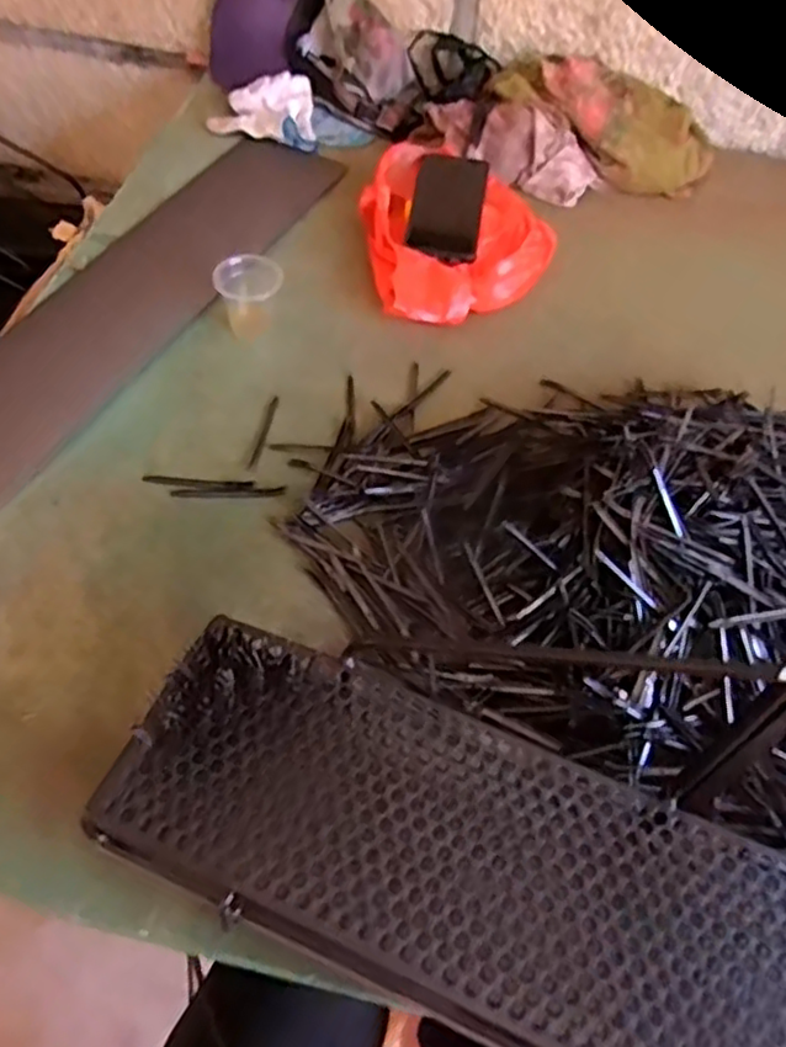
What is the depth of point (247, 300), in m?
0.72
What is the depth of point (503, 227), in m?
0.79
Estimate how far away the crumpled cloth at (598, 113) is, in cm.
92.3
